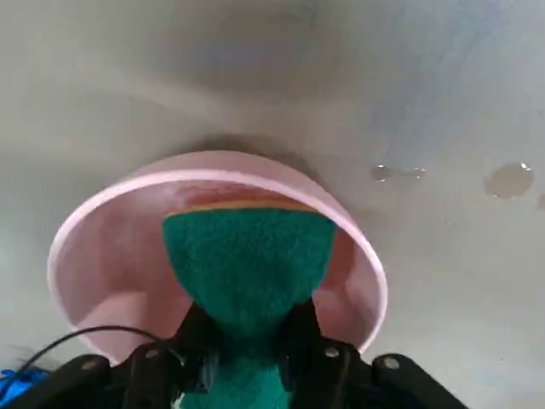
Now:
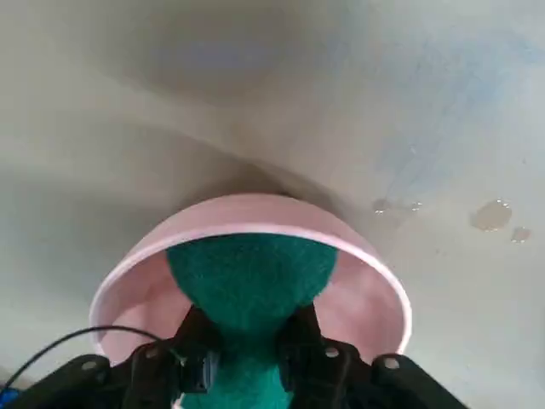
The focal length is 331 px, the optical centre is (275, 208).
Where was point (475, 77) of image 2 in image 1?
[471, 14]
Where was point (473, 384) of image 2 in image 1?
[507, 379]
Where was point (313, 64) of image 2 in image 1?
[285, 15]
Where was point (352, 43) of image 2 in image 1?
out of view
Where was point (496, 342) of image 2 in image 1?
[529, 331]
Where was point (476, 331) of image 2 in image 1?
[504, 316]
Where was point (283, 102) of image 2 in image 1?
[258, 61]
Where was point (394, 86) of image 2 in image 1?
[377, 33]
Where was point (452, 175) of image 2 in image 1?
[456, 134]
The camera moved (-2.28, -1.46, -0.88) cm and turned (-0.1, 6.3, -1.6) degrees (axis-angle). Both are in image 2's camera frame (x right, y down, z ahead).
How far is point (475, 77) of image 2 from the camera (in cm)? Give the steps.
In image 1: (471, 14)
Lens distortion: small
Corrected for the turn = (471, 14) rotated by (0.1, -6.3, 1.6) degrees = (430, 29)
Disparity in y = 29 - 77 = -48 px
Pixels from centre = 29 - 208 = -179 px
Depth = (focal length * move down - pixels from centre * move ahead) / disparity = (331 * (-1.46) - (-179) * (-0.88)) / (-48) = (-483.26 - 157.52) / (-48) = -640.78 / (-48) = 13.3 cm
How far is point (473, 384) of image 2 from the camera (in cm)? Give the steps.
In image 1: (507, 379)
Lens distortion: small
Corrected for the turn = (507, 379) rotated by (0.1, -6.3, 1.6) degrees = (452, 373)
Disparity in x = 452 - 473 = -21 px
Pixels from centre = 452 - 275 = 177 px
Depth = (focal length * move right - pixels from centre * move ahead) / disparity = (331 * (-2.28) - 177 * (-0.88)) / (-21) = (-754.68 - (-155.76)) / (-21) = -598.92 / (-21) = 28.5 cm
